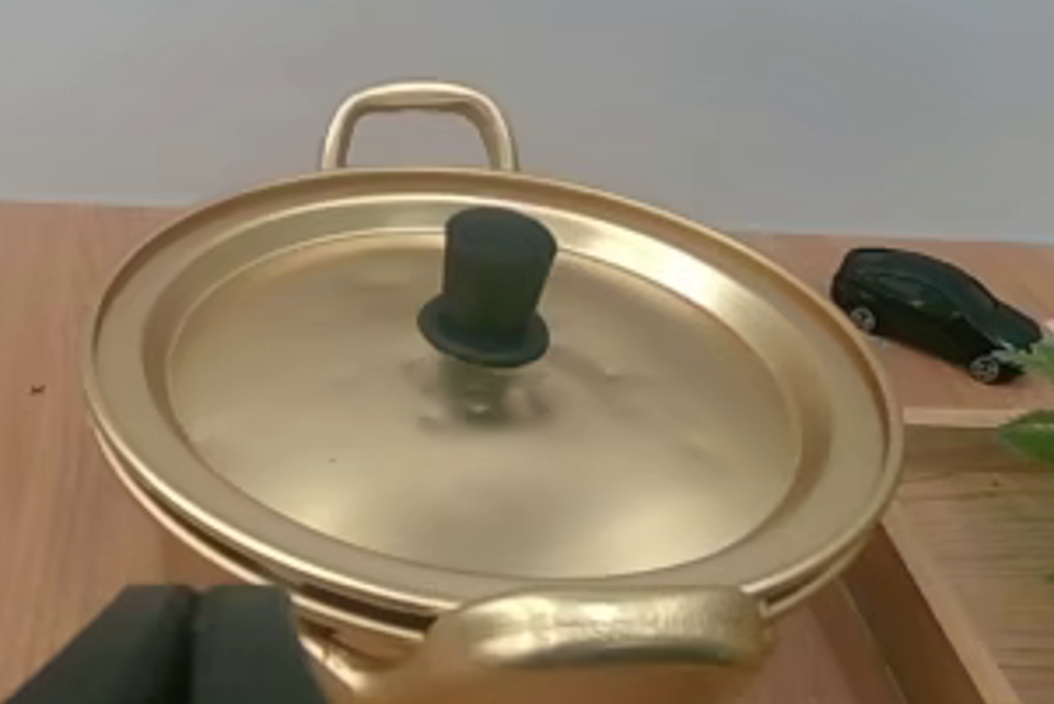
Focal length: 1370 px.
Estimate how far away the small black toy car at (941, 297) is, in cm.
45.2
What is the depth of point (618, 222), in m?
0.349
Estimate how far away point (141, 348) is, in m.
0.284
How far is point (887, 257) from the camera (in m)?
0.456
